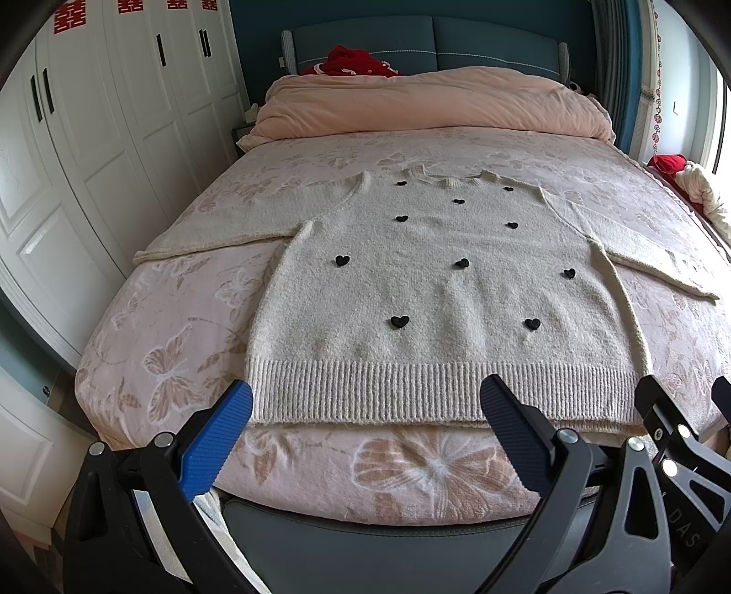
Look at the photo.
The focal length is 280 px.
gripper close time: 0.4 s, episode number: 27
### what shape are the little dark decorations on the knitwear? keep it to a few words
little hearts

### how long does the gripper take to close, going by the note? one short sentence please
the gripper takes 0.4 s to close.

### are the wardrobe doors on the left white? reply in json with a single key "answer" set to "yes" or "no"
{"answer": "yes"}

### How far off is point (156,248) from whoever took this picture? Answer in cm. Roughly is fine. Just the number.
47

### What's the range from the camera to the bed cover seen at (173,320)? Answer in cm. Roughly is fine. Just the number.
33

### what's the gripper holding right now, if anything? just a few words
nothing

